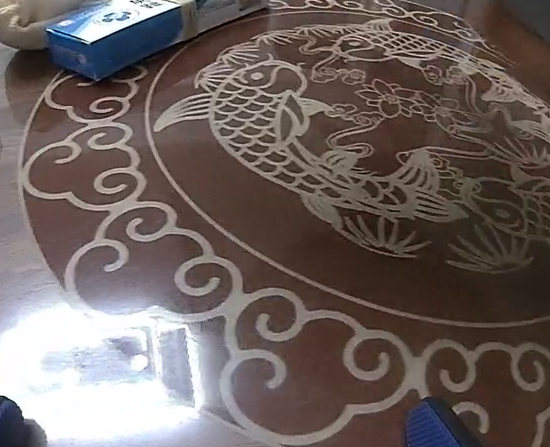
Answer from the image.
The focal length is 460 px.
Query: Quick one: depth of the point at (388, 242)? [cm] Round it. Say it as you would aloud.
Result: fifteen centimetres
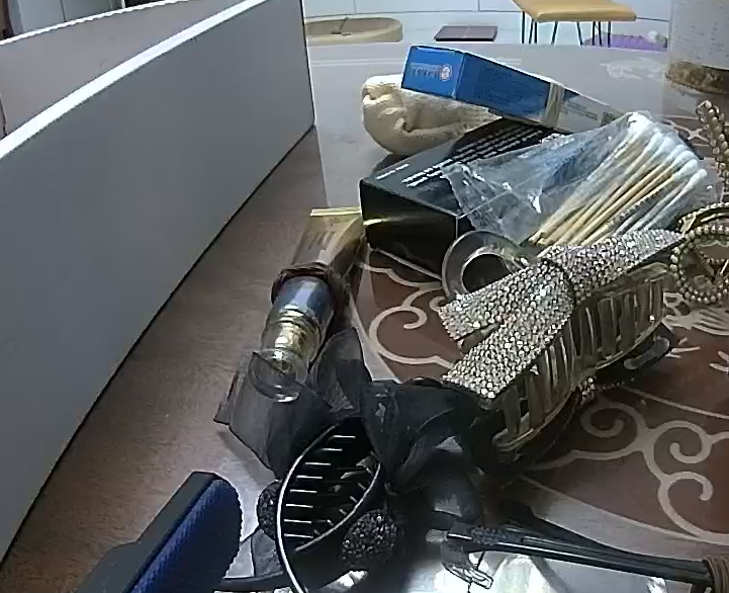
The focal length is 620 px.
Query: Quick one: depth of the point at (337, 101)? [cm] Round it. Say it as you would aloud.
Result: forty-one centimetres
